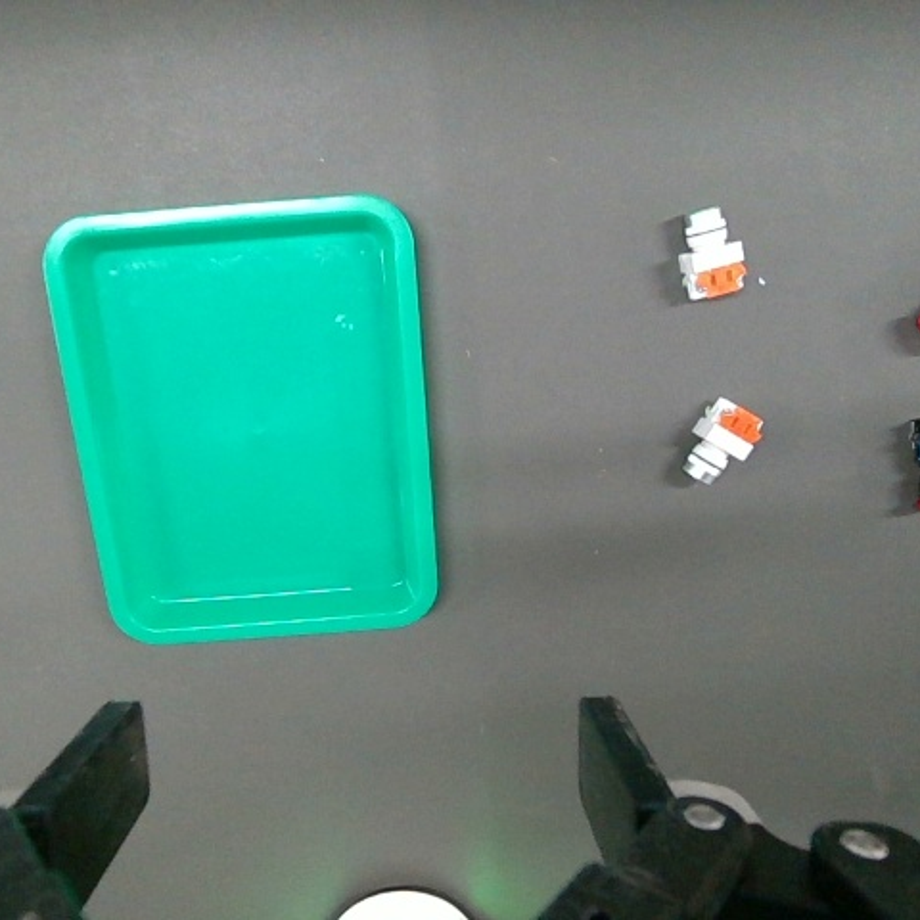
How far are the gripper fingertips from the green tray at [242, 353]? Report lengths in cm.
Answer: 44.8
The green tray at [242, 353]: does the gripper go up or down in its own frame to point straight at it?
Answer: up
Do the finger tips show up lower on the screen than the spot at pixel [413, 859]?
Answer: no
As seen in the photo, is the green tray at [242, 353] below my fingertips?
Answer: no
